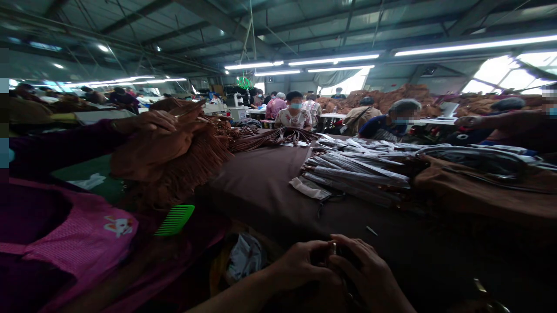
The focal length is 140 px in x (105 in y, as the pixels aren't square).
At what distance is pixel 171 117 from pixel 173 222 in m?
0.426

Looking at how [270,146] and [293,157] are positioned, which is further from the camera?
[270,146]

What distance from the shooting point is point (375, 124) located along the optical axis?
4.424 feet

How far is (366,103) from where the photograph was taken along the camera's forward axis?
199.1 centimetres

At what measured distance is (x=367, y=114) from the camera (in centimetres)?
204.9

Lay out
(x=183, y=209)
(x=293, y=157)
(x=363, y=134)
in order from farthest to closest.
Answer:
(x=363, y=134), (x=293, y=157), (x=183, y=209)

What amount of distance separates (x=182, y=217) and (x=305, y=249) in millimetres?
387

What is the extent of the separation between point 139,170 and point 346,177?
2.085 feet

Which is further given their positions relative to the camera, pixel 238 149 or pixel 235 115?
pixel 235 115

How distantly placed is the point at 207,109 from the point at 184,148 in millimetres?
6473

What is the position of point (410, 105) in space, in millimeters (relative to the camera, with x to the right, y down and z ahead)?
(1108, -558, 1149)

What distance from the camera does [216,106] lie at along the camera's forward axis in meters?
5.698

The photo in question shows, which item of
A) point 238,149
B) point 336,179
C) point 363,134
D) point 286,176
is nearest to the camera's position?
point 336,179

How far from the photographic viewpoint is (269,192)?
501mm

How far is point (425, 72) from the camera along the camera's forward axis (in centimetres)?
608.3

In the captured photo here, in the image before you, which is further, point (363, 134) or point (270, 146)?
point (363, 134)

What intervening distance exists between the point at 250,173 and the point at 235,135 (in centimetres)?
60.6

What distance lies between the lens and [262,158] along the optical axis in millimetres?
762

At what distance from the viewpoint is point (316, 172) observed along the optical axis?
57.6cm

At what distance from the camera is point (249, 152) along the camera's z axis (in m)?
0.847

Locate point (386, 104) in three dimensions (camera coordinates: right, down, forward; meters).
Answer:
(2.174, -1.370, 2.740)

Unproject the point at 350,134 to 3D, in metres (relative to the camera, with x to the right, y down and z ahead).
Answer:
(1.192, -0.473, 2.281)

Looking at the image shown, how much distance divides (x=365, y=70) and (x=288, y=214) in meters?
10.296
